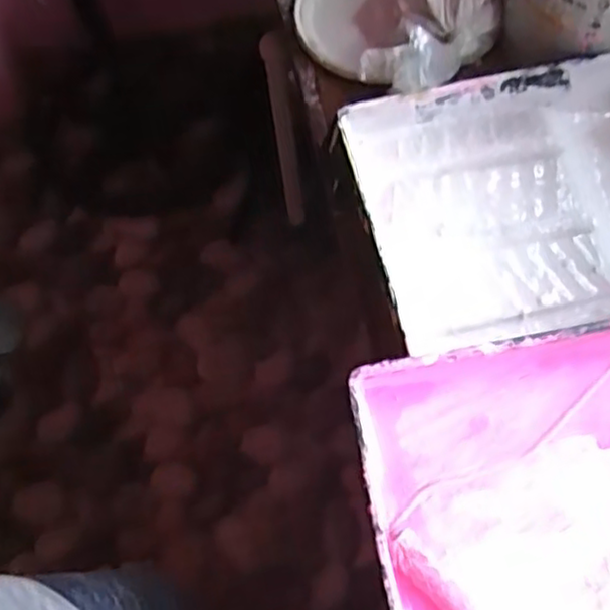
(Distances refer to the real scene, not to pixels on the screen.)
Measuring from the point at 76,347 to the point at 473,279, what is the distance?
3.519ft

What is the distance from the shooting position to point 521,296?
0.598 meters

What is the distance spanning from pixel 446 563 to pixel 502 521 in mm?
50

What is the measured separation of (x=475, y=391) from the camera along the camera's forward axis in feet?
1.701

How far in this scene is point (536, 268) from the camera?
607mm

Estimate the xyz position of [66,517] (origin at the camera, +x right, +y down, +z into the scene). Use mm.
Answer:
(-421, 379, 1325)

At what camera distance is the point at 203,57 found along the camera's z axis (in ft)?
5.034

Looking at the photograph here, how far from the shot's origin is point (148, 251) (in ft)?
5.114

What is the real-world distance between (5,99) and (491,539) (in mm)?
1460

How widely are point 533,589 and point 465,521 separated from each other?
0.066 meters

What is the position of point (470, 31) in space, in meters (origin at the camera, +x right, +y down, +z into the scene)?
(0.168, -0.276, 0.696)

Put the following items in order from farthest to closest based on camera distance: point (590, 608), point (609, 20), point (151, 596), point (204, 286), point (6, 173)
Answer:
point (6, 173) → point (204, 286) → point (151, 596) → point (609, 20) → point (590, 608)

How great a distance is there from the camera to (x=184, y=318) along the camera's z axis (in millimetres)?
1501

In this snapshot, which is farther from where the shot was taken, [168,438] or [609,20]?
[168,438]

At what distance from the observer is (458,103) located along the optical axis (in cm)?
65.9

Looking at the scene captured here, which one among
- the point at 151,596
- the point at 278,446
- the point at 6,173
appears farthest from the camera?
the point at 6,173

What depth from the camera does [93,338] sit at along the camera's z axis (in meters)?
1.499

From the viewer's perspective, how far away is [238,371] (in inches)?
56.59

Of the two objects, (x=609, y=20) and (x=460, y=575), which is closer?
(x=460, y=575)

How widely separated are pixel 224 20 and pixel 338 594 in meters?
1.135

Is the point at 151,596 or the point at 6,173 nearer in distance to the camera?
the point at 151,596

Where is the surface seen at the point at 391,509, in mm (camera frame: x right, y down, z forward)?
(61, 142, 489)

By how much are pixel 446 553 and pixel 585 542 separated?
101 mm
